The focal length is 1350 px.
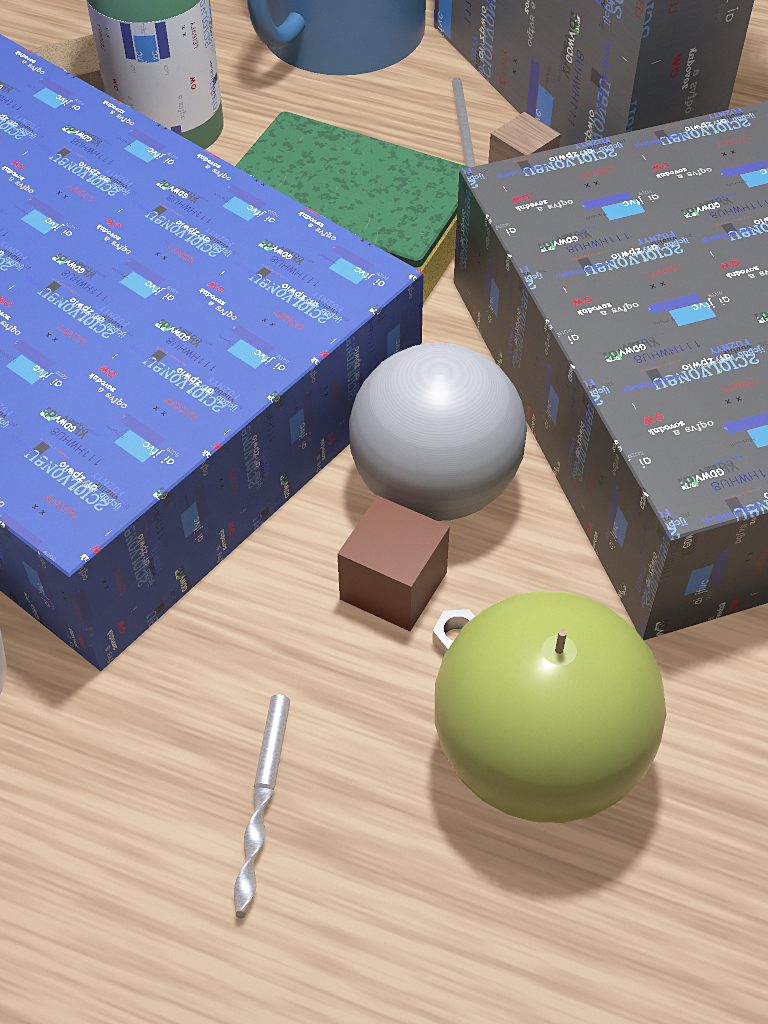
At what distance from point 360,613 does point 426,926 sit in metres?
0.120

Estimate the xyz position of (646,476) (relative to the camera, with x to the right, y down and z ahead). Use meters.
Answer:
(0.089, -0.012, 0.457)

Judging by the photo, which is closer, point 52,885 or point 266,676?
point 52,885

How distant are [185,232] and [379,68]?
217mm

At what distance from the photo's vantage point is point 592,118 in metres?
0.619

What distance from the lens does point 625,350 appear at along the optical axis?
1.614 feet

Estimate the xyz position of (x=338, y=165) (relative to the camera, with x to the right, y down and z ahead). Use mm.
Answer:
(-20, -155, 605)

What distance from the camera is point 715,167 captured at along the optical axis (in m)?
0.553

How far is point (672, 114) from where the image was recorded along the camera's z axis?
607 millimetres

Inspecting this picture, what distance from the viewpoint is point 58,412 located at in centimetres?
47.8

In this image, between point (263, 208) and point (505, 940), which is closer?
point (505, 940)

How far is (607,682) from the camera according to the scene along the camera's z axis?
0.408m

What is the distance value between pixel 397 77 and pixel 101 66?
0.154 meters

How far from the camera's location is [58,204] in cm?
54.4

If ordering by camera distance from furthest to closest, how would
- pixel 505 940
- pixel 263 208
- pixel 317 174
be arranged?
pixel 317 174, pixel 263 208, pixel 505 940

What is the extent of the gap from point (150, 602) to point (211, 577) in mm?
31

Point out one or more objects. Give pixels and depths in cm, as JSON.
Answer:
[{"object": "ball", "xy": [438, 430], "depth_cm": 47.6}, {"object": "cube", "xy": [393, 562], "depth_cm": 47.8}]

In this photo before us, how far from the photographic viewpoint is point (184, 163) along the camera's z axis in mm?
559
